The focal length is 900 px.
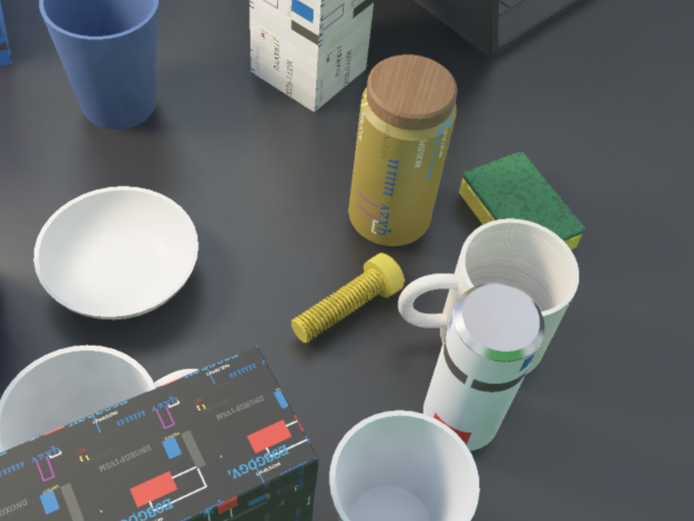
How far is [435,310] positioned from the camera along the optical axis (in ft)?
2.217

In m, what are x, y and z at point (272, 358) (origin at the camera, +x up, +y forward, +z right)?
(-0.070, 0.643, -0.053)

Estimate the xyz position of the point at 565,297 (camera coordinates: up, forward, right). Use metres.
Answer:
(-0.025, 0.608, 0.148)

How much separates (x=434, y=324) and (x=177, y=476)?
0.965 feet

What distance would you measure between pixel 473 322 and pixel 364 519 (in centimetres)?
15.7

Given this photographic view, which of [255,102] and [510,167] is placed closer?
[510,167]

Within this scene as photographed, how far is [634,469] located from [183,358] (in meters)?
0.321

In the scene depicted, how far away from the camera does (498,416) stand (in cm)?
57.2

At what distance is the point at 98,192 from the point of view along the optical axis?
26.72 inches

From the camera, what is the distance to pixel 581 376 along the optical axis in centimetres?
65.2

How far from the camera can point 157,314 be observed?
0.657 meters

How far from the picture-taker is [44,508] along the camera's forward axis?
14.62 inches

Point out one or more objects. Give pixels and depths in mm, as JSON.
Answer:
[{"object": "can", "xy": [483, 360], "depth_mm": 509}, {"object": "bowl", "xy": [115, 253], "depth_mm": 680}, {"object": "sponge", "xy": [519, 197], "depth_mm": 712}]

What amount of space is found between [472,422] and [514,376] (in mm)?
60

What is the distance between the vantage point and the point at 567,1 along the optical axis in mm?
878

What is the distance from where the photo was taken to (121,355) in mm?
532
